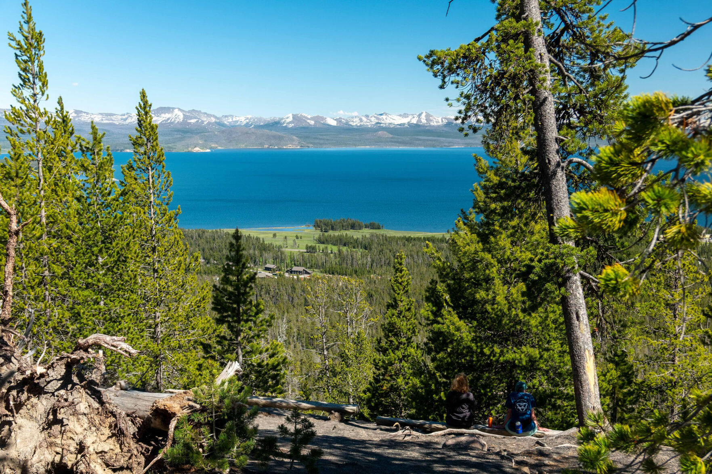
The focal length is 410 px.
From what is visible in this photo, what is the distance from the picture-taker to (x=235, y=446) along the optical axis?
447cm

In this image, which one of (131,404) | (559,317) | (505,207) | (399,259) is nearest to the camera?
(131,404)

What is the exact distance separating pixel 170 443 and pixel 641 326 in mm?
15413

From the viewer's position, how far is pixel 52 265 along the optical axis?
1343 cm

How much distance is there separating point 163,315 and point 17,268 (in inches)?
228

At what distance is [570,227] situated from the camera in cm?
207

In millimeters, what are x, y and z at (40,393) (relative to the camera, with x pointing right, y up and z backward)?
(-3446, -1718, -4434)

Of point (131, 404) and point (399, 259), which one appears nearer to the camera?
point (131, 404)

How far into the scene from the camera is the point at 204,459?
452cm

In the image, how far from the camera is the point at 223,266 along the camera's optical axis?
1886cm

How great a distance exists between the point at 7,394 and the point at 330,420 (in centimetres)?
571

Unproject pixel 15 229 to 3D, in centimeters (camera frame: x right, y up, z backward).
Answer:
(-367, 8, -437)

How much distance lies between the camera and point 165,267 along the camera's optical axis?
1764 centimetres

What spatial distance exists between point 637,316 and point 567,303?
14289mm

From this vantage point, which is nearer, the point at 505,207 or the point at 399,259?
the point at 505,207

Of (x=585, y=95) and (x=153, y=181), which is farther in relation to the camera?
(x=153, y=181)

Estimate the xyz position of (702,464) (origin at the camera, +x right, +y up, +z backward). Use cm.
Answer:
(179, -117, -209)

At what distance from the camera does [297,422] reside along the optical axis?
4.86m

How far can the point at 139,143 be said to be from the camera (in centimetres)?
1795

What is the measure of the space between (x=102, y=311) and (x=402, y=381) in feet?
43.3

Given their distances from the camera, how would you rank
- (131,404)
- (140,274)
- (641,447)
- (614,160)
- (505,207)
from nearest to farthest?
(614,160)
(641,447)
(131,404)
(505,207)
(140,274)

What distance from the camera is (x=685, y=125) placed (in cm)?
194

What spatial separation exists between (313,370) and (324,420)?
123 ft
